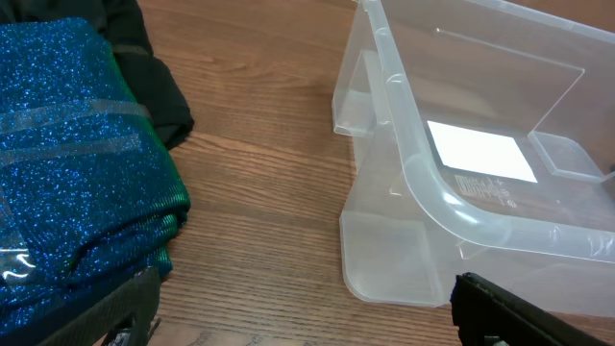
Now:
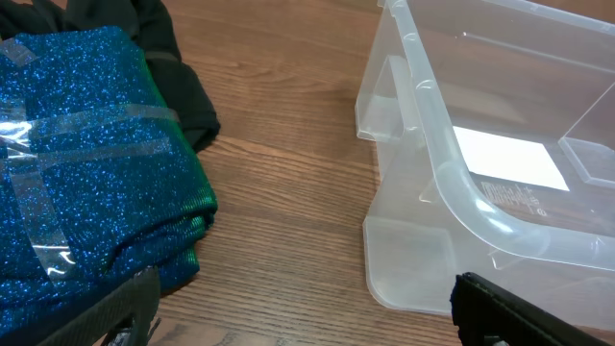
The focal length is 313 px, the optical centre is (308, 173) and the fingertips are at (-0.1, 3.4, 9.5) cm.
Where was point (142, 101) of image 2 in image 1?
[109, 96]
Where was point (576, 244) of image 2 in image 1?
[535, 233]
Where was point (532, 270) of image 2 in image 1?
[498, 259]
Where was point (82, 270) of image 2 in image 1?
[43, 273]
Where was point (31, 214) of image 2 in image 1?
out of view
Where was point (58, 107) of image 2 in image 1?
[15, 102]
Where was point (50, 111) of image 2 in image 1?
[6, 107]
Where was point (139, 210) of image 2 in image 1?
[105, 208]
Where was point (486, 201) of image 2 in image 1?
[452, 193]
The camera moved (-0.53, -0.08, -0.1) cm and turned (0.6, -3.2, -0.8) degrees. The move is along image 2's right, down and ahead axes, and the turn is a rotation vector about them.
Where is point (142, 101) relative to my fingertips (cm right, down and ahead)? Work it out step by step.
In image 1: (109, 96)
Lens distortion: small
With the camera's turn undone = (109, 96) rotated by (-0.6, 3.2, 0.8) degrees = (134, 99)
Disparity in x = 134 - 142 = -8 px, too small to triangulate
Estimated depth ~ 21.6 cm
Right of the camera = (x - centre x) * depth / focal length = (142 - 308) * 21.6 / 313 = -11.5 cm
Down from the camera = (y - centre y) * depth / focal length = (101 - 173) * 21.6 / 313 = -5.0 cm
From the fingertips = (right, down, depth) - fingertips = (-11.5, -5.0, 21.6) - (-0.1, 3.4, 9.5) = (-11.4, -8.4, 12.1) cm
Would the fingertips close on that exact spot? no
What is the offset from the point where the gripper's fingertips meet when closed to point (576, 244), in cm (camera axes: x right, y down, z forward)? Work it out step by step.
In image 1: (535, 233)
Lens distortion: small
With the camera's turn undone = (535, 233) rotated by (-0.6, 3.2, 0.8) degrees = (562, 243)
Disparity in x = 562 - 576 = -14 px
Pixels from centre = 562 - 308 = 254 px
Depth = (focal length * move right - pixels from centre * move ahead) / disparity = (313 * (-0.53) - 254 * (-0.1)) / (-14) = (-165.89 - (-25.4)) / (-14) = -140.49 / (-14) = 10.0 cm
Right of the camera = (x - centre x) * depth / focal length = (576 - 308) * 10.0 / 313 = 8.6 cm
Down from the camera = (y - centre y) * depth / focal length = (244 - 173) * 10.0 / 313 = 2.3 cm
From the fingertips = (right, down, depth) - fingertips = (8.6, 2.3, 10.0) - (-0.1, 3.4, 9.5) = (8.7, -1.1, 0.5) cm
Would the fingertips close on that exact spot? no
